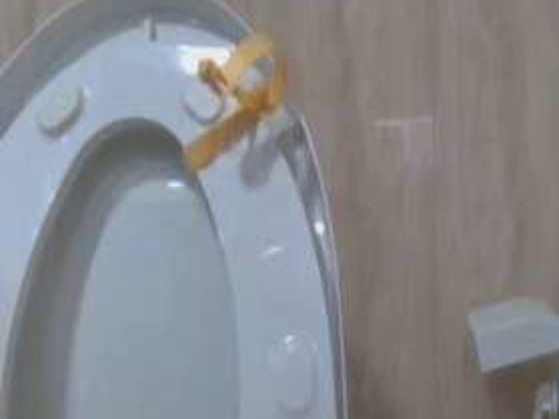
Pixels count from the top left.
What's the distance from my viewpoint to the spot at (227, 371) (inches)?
23.8

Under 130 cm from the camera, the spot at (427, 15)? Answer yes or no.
yes

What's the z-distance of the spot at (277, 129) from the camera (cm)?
59.7

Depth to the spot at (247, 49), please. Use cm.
56.4

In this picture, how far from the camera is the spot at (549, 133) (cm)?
85.9

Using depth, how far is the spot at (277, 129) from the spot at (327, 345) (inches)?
6.1

